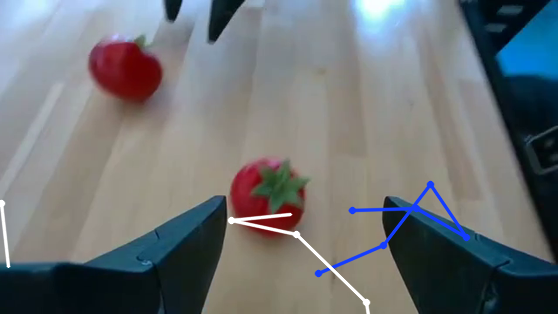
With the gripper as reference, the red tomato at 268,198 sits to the left.
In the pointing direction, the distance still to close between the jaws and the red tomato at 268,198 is 11.6 centimeters.
